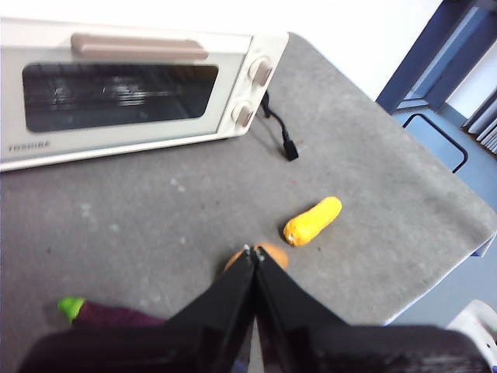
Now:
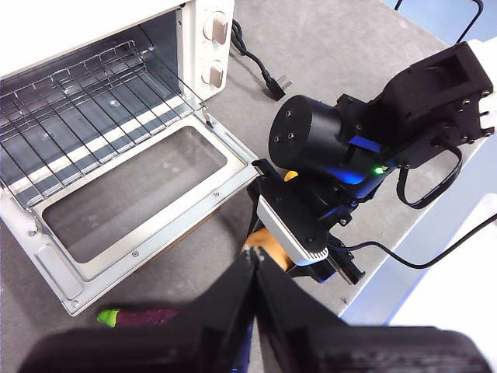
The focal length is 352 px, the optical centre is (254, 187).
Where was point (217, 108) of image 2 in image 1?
[232, 150]
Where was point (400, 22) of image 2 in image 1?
[404, 135]
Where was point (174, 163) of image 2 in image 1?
[181, 183]
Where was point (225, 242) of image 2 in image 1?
[214, 270]
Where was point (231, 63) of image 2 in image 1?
[254, 120]
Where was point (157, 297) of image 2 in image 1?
[128, 304]
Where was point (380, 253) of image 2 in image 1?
hidden
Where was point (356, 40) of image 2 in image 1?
[365, 137]
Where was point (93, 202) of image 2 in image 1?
[91, 193]
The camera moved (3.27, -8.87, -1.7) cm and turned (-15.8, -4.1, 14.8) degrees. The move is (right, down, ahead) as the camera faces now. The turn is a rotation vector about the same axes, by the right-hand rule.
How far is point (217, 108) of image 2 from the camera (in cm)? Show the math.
In image 1: (232, 150)
Lens distortion: small
With the camera's turn undone = (232, 150) rotated by (15.8, 4.1, -14.8) degrees = (234, 52)
Parallax in y = 52 - 108 = -56 px
Pixels from centre = 52 - 187 = -135 px
Depth = (focal length * move down - pixels from centre * move ahead) / parallax = (352 * (-8.87) - (-135) * (-1.7)) / (-56) = (-3122.24 - 229.5) / (-56) = -3351.74 / (-56) = 59.9 cm
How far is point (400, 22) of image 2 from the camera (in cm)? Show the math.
In image 1: (404, 135)
Lens distortion: small
With the camera's turn undone = (404, 135) rotated by (15.8, 4.1, -14.8) degrees = (417, -21)
Parallax in y = -21 - 22 = -43 px
Pixels from centre = -21 - 187 = -208 px
Depth = (focal length * move down - pixels from centre * move ahead) / parallax = (352 * (-8.87) - (-208) * (-1.7)) / (-43) = (-3122.24 - 353.6) / (-43) = -3475.84 / (-43) = 80.8 cm
